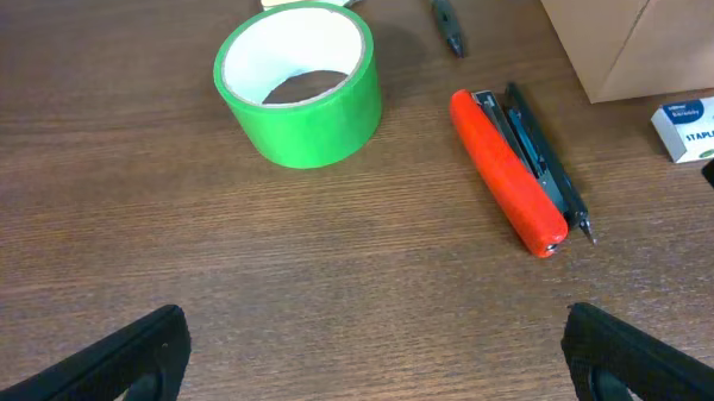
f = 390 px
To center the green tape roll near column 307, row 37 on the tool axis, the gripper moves 0.05 m left and 0.05 m up.
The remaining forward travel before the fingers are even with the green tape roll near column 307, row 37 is 0.19 m.
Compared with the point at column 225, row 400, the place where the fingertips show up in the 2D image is higher.
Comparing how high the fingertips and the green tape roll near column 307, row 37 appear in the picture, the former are lower.
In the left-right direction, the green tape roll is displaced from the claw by 0.05 m left.
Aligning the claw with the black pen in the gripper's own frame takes 0.04 m right and 0.07 m up.
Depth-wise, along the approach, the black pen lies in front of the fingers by 0.24 m.
